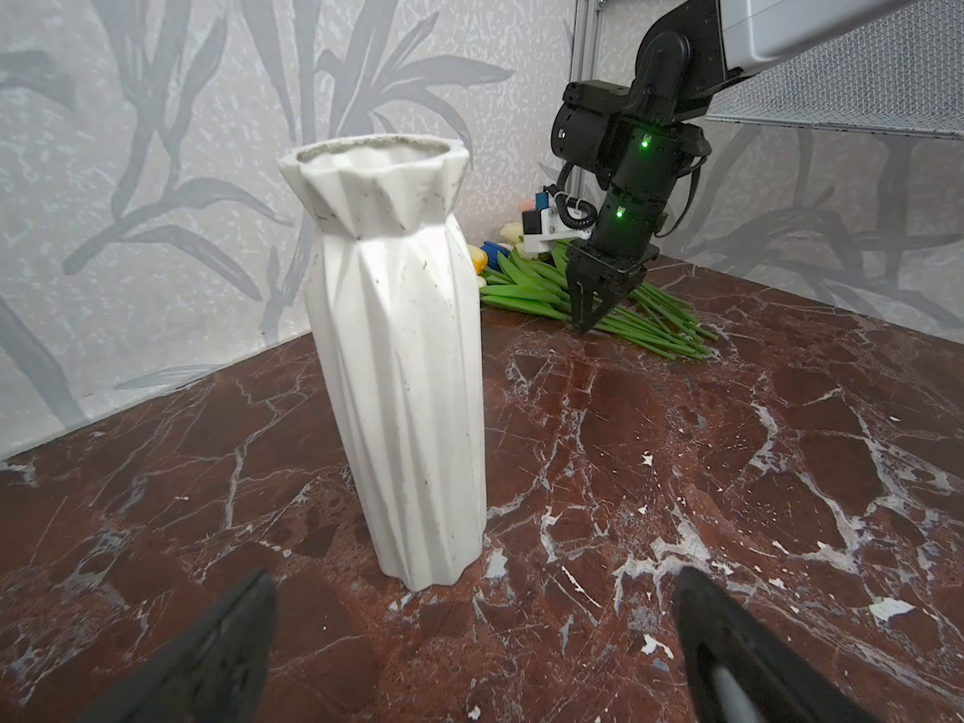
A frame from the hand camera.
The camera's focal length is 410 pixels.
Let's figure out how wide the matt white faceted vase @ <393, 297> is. 7.4 centimetres
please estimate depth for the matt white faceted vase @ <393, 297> 15.6 centimetres
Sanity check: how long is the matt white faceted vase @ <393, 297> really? 24.3 centimetres
